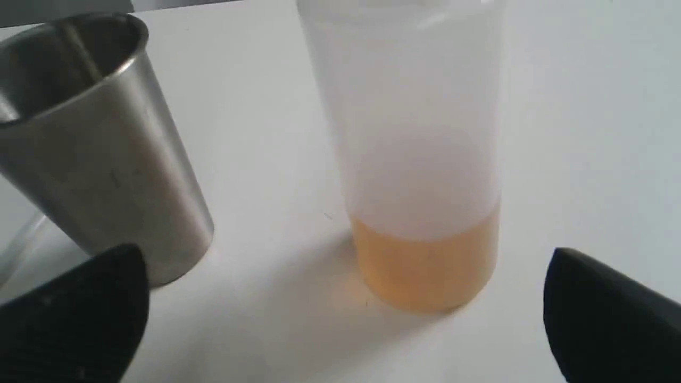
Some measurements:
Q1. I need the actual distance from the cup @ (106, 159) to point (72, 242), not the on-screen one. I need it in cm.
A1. That's roughly 12.1 centimetres.

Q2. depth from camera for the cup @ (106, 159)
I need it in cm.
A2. Estimated at 18.5 centimetres.

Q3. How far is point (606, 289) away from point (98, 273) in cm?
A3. approx 10.3 centimetres

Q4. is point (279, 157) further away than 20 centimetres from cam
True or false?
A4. True.

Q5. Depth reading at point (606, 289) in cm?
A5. It's 9.5 centimetres away.

